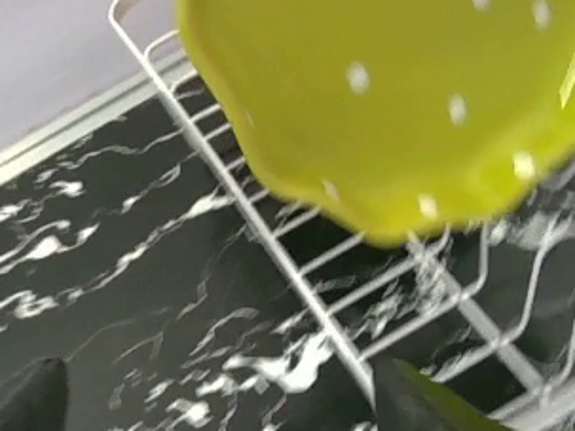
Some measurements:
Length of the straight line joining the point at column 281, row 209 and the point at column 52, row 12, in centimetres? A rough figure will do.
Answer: about 24 cm
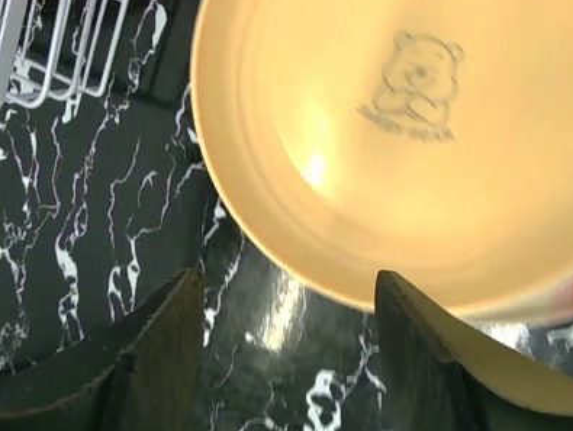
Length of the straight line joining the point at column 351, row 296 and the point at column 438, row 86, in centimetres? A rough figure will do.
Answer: about 10 cm
